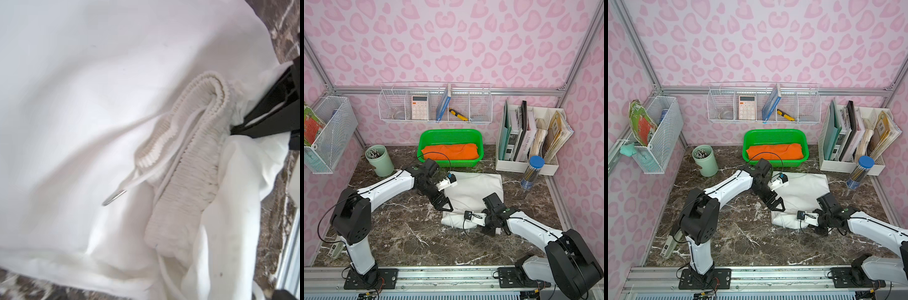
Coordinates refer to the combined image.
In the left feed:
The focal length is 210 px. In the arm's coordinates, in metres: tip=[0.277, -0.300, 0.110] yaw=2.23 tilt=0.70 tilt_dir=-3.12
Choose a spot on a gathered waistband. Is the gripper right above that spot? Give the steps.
Gathered waistband: at (189, 176)
Where the gripper would land: (123, 252)
Offset right in the image ≈ 0.049 m
Offset up in the image ≈ 0.060 m
Image right, in the arm's axes = (cos(yaw), sin(yaw)) = (cos(2.23), sin(2.23)) = (-0.612, 0.790)
Image up, in the arm's axes = (-sin(yaw), cos(yaw)) = (-0.790, -0.612)
Move = offset right × image right + offset up × image up = 0.049 × (-0.612, 0.790) + 0.060 × (-0.790, -0.612) = (-0.077, 0.002) m
Target = tip + move = (0.277, -0.300) + (-0.077, 0.002) = (0.200, -0.298) m
Distance to move = √((-0.077)² + 0.002²) = 0.077 m
Lined up (within 0.02 m)? 0.077 ≥ 0.02, so no
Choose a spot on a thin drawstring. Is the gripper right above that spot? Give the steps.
Thin drawstring: at (134, 182)
Where the gripper would land: (123, 252)
Offset right in the image ≈ 0.006 m
Offset up in the image ≈ 0.056 m
Image right, in the arm's axes = (cos(yaw), sin(yaw)) = (cos(2.23), sin(2.23)) = (-0.612, 0.790)
Image up, in the arm's axes = (-sin(yaw), cos(yaw)) = (-0.790, -0.612)
Move = offset right × image right + offset up × image up = 0.006 × (-0.612, 0.790) + 0.056 × (-0.790, -0.612) = (-0.048, -0.030) m
Target = tip + move = (0.277, -0.300) + (-0.048, -0.030) = (0.229, -0.330) m
Distance to move = √((-0.048)² + (-0.030)²) = 0.057 m
Lined up (within 0.02 m)? 0.057 ≥ 0.02, so no
